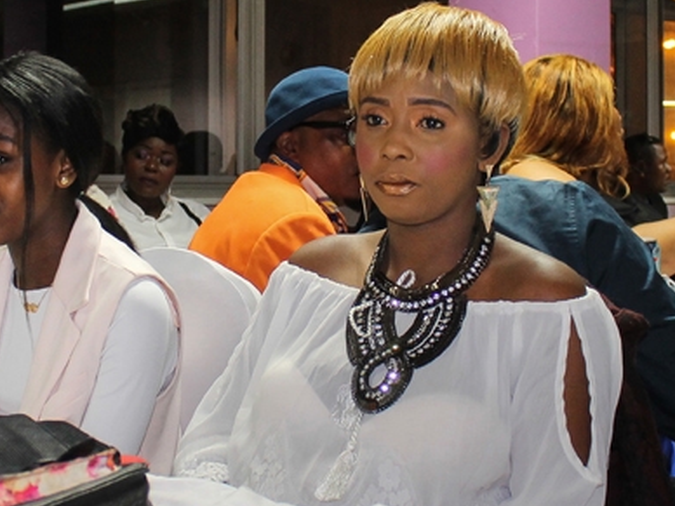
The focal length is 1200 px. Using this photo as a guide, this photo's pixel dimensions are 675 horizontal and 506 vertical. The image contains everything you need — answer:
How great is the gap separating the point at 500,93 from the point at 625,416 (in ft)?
1.61

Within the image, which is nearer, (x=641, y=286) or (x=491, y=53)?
(x=491, y=53)

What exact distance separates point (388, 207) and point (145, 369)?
0.45 meters

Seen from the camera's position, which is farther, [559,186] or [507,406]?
[559,186]

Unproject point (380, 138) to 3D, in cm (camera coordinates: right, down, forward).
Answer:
(6, -17, 178)

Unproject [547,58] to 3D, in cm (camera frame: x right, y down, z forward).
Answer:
(48, -45, 278)

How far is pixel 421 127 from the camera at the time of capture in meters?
1.76

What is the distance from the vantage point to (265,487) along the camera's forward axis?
67.0 inches

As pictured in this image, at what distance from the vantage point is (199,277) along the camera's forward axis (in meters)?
2.05

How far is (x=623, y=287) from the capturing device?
2170 millimetres

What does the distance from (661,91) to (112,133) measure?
398 centimetres

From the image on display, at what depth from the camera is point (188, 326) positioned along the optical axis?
2.01 m

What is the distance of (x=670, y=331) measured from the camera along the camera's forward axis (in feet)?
7.20

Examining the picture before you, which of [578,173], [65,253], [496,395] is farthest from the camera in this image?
[578,173]

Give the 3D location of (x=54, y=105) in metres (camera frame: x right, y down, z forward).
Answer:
(-0.48, -0.25, 2.02)

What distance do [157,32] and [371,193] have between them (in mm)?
4713

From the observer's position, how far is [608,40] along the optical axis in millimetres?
5310

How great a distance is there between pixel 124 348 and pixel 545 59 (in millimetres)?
1388

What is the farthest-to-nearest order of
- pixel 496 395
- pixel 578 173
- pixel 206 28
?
pixel 206 28 > pixel 578 173 > pixel 496 395

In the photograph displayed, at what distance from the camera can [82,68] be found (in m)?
6.11

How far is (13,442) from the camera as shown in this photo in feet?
3.96

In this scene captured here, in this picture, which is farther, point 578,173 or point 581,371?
point 578,173

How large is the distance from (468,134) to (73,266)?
66 centimetres
